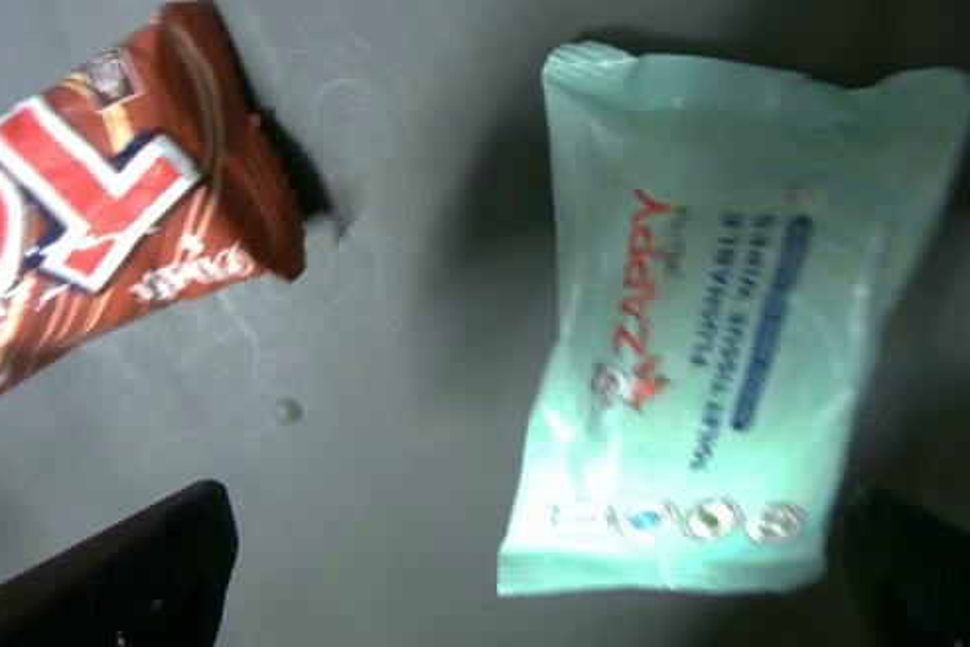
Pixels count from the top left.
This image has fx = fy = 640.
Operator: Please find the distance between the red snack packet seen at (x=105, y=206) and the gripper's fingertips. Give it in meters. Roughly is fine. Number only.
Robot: 0.09
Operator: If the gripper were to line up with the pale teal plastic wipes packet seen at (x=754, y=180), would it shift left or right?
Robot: right
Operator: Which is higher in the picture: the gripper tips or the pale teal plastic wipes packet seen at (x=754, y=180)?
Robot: the pale teal plastic wipes packet seen at (x=754, y=180)
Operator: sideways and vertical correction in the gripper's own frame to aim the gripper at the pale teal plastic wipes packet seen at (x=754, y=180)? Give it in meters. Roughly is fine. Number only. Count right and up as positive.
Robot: [0.04, 0.04]
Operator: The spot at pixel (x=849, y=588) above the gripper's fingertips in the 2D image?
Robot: no
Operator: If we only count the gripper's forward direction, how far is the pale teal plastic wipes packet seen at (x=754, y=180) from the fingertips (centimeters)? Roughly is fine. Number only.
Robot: 4
